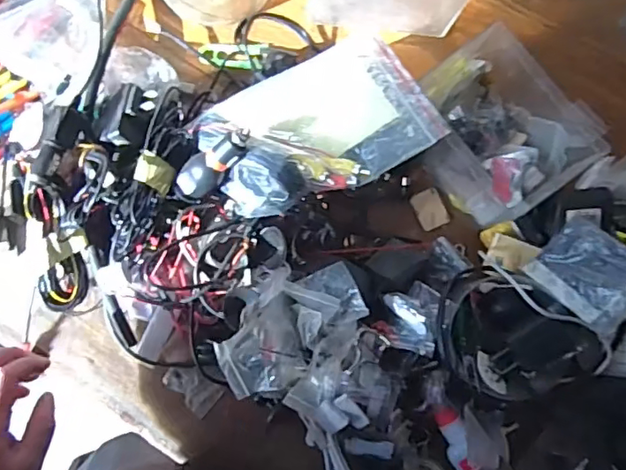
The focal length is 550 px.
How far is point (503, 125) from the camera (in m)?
0.461
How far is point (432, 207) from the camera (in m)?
0.516
